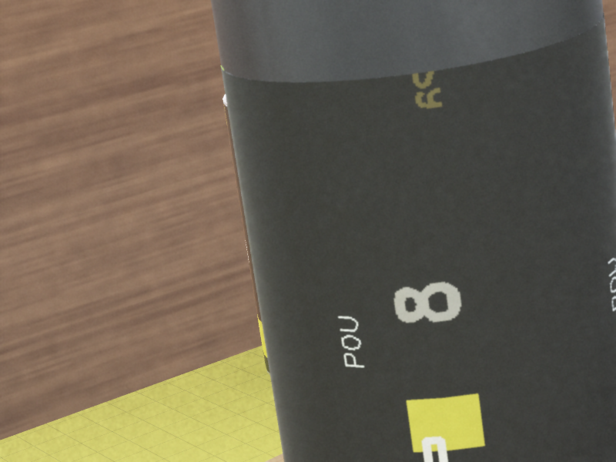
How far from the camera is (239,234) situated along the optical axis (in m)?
1.03

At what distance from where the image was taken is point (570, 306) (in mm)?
382

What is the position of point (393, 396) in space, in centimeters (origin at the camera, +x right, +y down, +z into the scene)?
(1.9, 3.6, 38.2)

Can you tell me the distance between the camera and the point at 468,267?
14.62 inches

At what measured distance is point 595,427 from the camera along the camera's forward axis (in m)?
0.39

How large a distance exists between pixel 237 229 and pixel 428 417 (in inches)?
25.54

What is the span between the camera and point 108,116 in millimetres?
967

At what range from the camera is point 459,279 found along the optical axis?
1.220ft

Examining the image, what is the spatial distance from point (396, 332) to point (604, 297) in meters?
0.05

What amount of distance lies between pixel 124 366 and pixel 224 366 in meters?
0.34

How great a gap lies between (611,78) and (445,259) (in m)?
0.83

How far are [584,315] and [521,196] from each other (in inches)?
1.32

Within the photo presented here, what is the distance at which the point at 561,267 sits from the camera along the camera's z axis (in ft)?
1.24

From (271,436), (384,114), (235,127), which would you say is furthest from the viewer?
(271,436)

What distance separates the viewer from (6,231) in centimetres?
94.3

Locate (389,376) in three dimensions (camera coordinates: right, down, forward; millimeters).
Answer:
(18, 32, 381)

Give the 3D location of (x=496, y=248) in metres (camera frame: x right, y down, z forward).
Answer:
(0.040, 0.004, 0.371)

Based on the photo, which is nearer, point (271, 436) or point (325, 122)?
point (325, 122)

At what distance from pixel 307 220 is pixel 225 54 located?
0.140ft

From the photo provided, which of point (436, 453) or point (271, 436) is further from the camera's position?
point (271, 436)

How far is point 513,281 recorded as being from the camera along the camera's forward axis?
37.4cm

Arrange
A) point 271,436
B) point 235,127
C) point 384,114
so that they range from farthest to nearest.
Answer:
point 271,436, point 235,127, point 384,114
